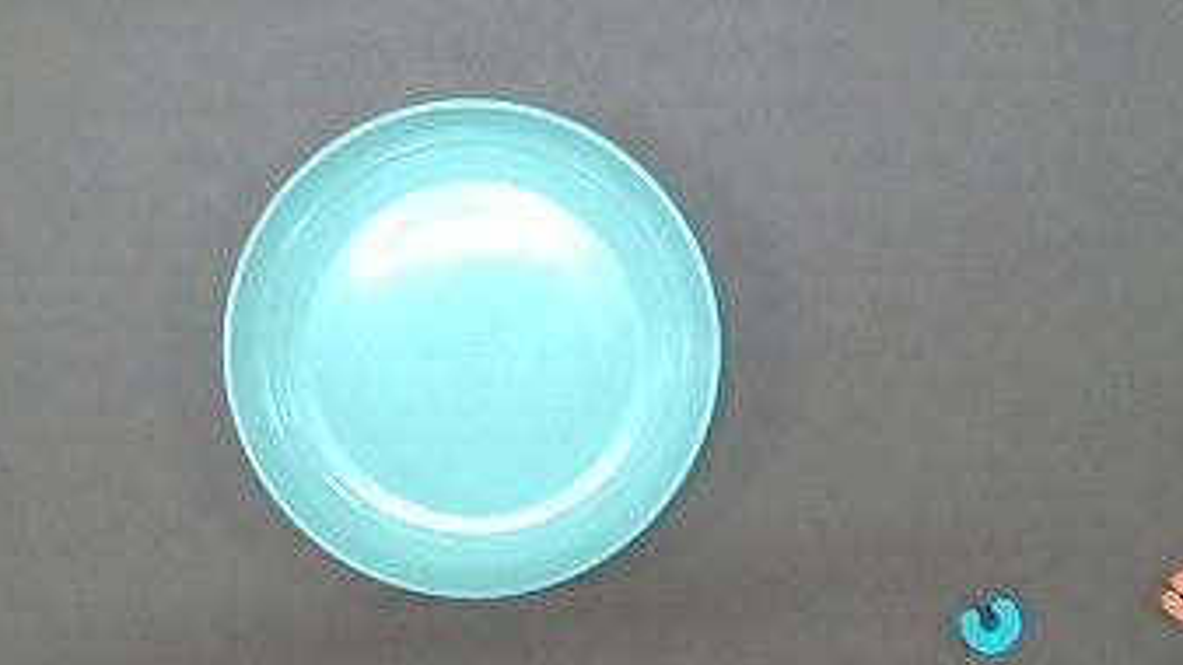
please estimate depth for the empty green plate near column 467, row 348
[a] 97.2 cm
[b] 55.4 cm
b
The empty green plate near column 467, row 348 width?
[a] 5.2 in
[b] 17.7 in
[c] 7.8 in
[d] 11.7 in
c
